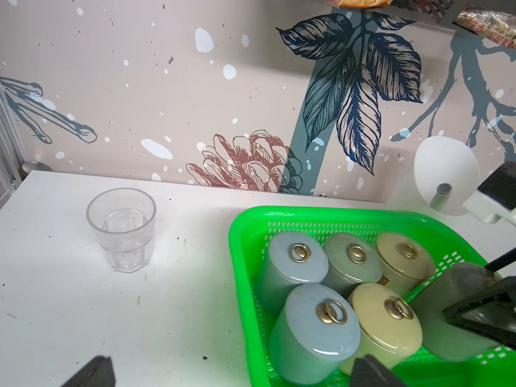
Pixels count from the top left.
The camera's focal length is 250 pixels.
* **the grey-blue tea canister located at <315, 337> distance from fingertips:** 16.4 centimetres.
* **the blue-grey tea canister located at <355, 261> from gripper fingertips:** 27.3 centimetres.
